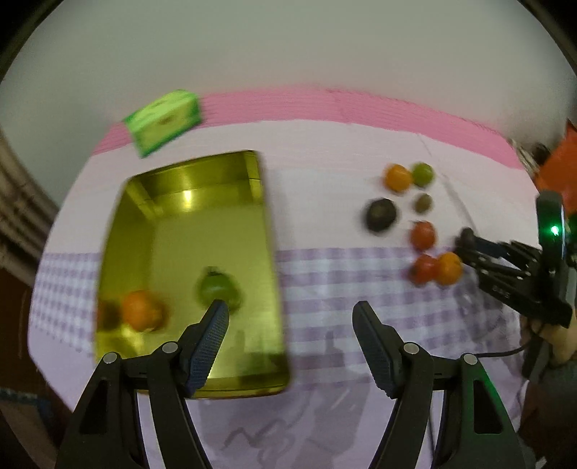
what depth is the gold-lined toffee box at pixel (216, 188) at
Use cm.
26.1 cm

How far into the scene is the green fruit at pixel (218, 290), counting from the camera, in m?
0.173 m

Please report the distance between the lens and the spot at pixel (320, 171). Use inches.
11.0 in

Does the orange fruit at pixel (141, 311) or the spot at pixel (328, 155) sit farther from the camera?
the spot at pixel (328, 155)

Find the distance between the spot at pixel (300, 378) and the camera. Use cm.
16.6 cm

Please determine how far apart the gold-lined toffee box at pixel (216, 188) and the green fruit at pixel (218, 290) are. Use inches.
5.6 in

